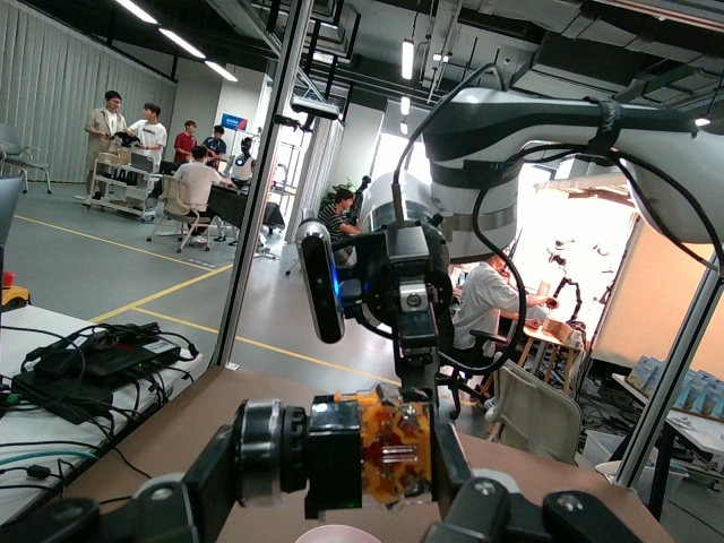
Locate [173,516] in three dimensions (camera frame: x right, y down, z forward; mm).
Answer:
(-45, 56, 101)

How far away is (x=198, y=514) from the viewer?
116mm

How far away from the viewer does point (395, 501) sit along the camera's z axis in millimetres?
133

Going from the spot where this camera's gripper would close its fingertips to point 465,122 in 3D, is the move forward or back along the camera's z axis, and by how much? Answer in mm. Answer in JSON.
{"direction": "forward", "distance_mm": 208}

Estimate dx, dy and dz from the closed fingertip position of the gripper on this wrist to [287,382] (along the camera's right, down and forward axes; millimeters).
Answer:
(-206, 235, 1058)

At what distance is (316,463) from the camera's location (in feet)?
0.431

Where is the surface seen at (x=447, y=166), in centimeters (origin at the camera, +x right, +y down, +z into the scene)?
(7.4, -10.0, 39.8)

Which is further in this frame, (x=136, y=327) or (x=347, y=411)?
(x=136, y=327)

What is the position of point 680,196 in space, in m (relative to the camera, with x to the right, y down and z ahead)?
(0.286, -0.073, 0.394)

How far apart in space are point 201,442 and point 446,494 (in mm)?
872

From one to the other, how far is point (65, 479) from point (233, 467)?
2.555 feet

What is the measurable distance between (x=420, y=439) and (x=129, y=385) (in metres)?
1.023

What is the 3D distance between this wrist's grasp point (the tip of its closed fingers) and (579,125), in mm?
341

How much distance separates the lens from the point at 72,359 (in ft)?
3.077

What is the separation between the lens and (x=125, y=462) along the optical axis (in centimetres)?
77.0

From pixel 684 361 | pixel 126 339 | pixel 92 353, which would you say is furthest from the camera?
pixel 684 361

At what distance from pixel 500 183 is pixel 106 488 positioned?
75.6 cm

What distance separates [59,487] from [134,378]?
0.317 meters

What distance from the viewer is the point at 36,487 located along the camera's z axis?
682 mm

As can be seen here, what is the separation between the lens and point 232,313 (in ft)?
3.852

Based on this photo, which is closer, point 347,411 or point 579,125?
point 347,411

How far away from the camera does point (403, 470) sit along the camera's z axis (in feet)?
0.438

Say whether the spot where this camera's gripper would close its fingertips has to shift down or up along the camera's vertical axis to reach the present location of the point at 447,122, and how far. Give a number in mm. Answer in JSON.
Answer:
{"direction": "up", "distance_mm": 196}

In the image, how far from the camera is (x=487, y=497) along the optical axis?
0.349 feet

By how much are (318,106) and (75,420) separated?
2.713 ft

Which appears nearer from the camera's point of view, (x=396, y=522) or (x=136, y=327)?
(x=396, y=522)

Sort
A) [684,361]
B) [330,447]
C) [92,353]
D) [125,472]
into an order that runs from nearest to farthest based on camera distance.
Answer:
[330,447] → [125,472] → [92,353] → [684,361]
